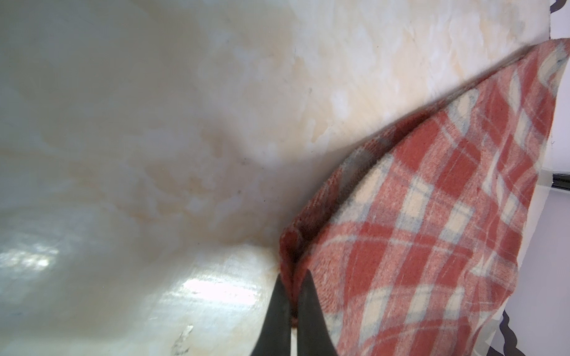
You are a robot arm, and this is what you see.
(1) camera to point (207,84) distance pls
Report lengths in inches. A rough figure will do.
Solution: 3 in.
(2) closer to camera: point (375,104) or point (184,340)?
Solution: Point (184,340).
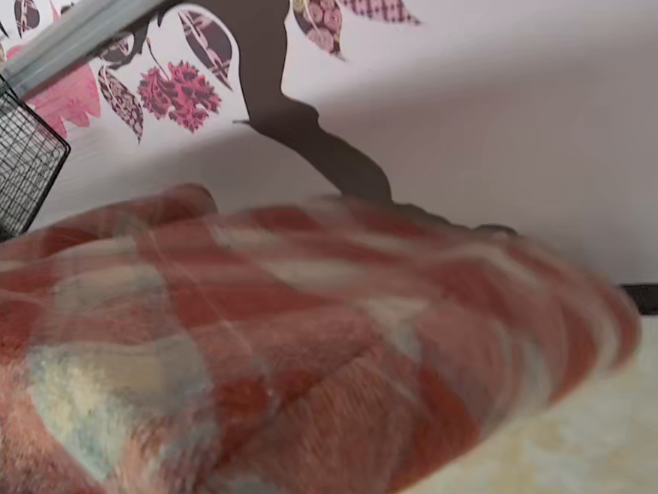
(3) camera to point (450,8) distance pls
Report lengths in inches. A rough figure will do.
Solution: 15 in.
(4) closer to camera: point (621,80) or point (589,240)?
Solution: Point (621,80).
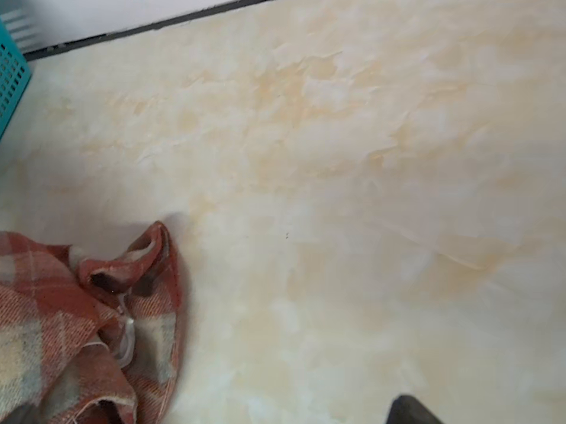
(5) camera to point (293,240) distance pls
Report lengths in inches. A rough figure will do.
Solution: 12 in.
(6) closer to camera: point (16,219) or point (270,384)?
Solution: Point (270,384).
